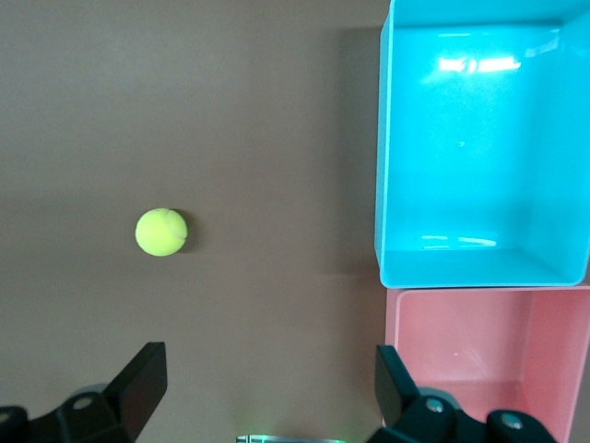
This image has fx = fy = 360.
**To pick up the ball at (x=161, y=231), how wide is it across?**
I'd put it at 7 cm.

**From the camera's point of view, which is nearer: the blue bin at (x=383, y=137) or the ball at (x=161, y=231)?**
The blue bin is the nearer one.

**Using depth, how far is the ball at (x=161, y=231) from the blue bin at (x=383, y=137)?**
Just about 31 cm.

